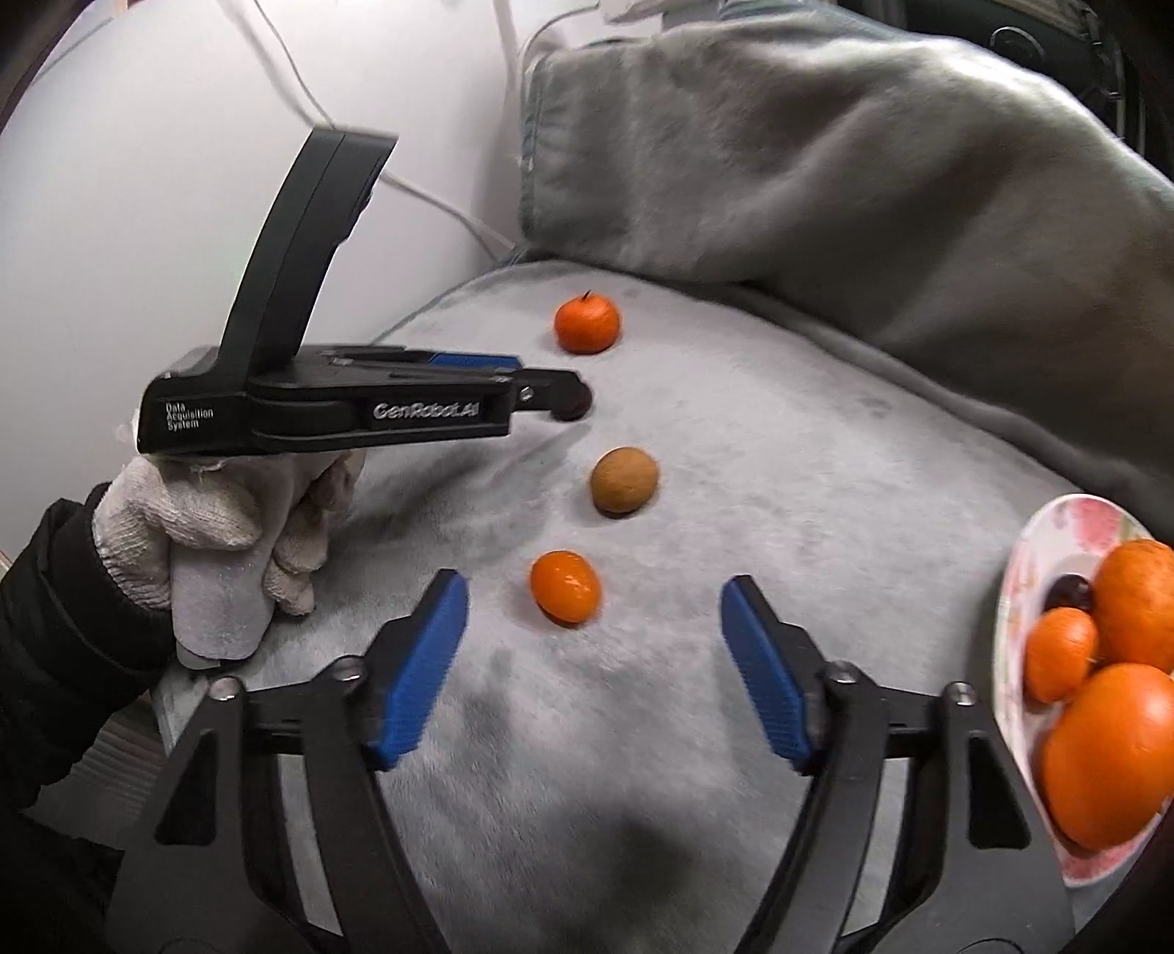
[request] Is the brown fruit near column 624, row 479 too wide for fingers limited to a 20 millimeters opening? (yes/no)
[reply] yes
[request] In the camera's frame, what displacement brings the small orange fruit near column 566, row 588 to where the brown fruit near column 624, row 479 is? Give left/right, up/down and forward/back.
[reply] right: 22 millimeters, up: 37 millimeters, forward: 28 millimeters
